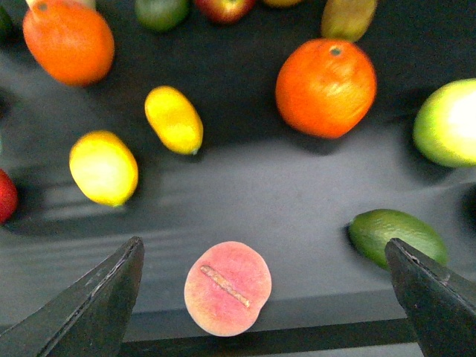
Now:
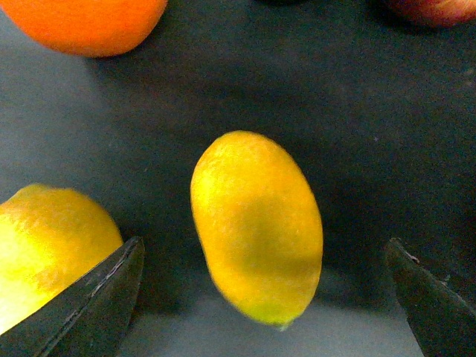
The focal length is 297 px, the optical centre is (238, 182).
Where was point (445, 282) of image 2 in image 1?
on the gripper
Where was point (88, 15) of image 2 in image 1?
[86, 64]
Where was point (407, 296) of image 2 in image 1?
on the gripper
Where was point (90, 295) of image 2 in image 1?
on the gripper
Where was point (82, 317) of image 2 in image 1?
on the gripper
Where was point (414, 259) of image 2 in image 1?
on the gripper
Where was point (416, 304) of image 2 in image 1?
on the gripper
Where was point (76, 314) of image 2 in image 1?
on the gripper
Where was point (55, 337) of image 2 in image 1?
on the gripper
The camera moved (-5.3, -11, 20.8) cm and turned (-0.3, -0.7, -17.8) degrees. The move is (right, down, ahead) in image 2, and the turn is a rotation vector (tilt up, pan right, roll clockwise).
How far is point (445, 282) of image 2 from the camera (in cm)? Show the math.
Match in image 1: it moves with the camera, so can't triangulate
Depth by eye: about 7.5 cm
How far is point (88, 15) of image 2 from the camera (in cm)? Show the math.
Match in image 1: (86, 64)
Lens distortion: small
Corrected for the turn = (86, 64) rotated by (0.3, 0.7, 17.8) degrees = (133, 23)
Disparity in x = 133 - 88 = 45 px
Pixels from centre = 133 - 238 = -105 px
Depth = (focal length * move right - pixels from centre * move ahead) / disparity = (297 * (-5.3) - (-105) * 20.8) / 45 = (-1574.1 - (-2184)) / 45 = 609.9 / 45 = 13.6 cm
